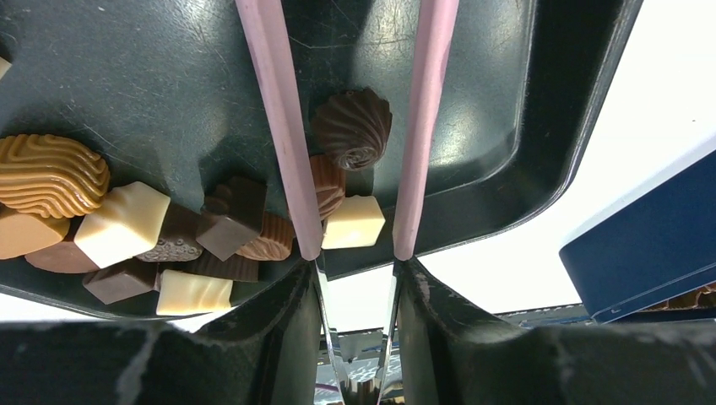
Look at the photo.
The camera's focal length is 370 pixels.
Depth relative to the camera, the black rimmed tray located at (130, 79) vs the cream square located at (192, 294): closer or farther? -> Closer.
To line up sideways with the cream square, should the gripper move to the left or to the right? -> Left.
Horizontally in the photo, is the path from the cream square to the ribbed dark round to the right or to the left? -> Right.
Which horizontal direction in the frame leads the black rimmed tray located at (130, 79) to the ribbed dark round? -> Right.
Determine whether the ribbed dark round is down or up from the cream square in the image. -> Up.
